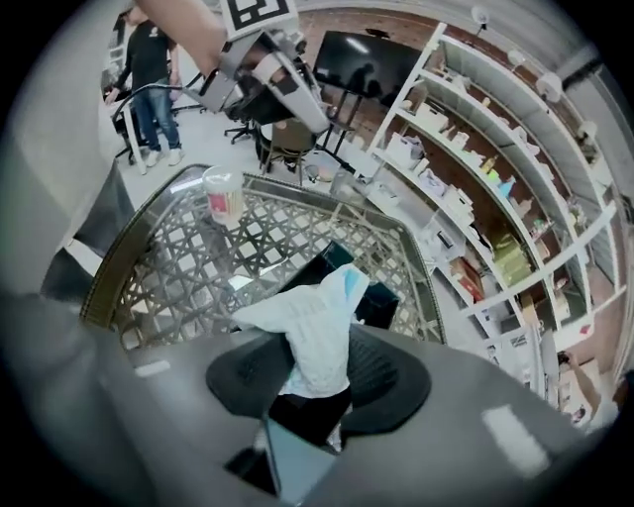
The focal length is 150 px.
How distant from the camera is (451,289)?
137.9 cm

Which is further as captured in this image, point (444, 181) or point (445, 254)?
point (444, 181)

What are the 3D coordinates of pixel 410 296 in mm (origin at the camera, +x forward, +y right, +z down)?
(283, 194, 100)

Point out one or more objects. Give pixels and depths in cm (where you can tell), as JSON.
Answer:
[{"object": "box", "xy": [380, 303], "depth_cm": 21.7}, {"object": "clear cup", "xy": [223, 194]}]

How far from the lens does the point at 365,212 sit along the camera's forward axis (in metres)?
0.378

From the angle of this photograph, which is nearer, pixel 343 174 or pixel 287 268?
pixel 287 268

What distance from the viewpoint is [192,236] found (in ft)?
0.651

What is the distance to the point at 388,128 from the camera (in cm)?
141.8

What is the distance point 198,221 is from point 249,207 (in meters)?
0.097

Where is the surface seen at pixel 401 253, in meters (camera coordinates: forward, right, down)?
(0.345, 0.204, 0.009)

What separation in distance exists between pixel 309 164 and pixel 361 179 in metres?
0.611

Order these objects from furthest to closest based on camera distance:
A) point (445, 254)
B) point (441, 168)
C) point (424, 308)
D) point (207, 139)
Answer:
point (207, 139)
point (441, 168)
point (445, 254)
point (424, 308)

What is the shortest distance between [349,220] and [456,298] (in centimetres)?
191.0

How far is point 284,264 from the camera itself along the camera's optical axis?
0.234m

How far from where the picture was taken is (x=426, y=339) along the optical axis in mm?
230

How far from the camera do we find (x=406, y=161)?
1069 millimetres

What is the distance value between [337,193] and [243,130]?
1.587 meters

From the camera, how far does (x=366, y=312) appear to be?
22.0cm
